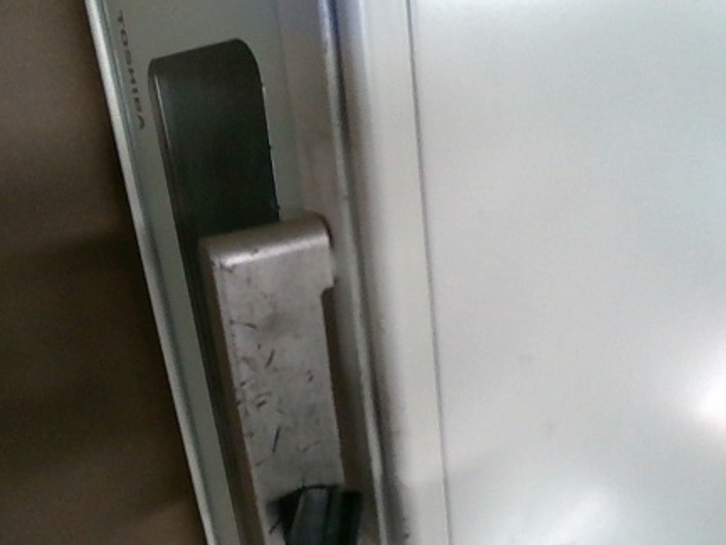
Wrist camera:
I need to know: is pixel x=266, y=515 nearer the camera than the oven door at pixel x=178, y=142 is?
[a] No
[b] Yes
b
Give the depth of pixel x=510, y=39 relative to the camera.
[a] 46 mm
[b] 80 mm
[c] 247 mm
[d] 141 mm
d
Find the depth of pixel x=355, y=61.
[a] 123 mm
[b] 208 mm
a
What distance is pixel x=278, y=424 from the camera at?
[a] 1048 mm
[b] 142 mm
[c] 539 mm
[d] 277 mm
b
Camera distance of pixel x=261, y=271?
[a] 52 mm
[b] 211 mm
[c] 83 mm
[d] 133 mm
d
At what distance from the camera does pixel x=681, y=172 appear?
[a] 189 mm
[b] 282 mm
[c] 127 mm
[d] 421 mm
a
